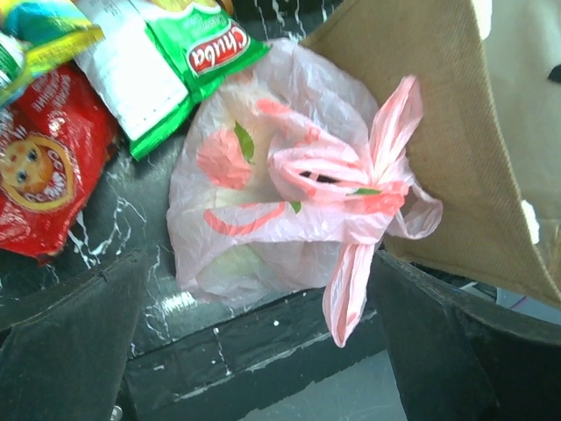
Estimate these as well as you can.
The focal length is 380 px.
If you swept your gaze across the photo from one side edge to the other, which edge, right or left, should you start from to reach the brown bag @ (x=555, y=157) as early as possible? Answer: right
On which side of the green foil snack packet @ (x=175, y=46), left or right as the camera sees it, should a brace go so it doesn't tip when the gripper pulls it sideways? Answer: right
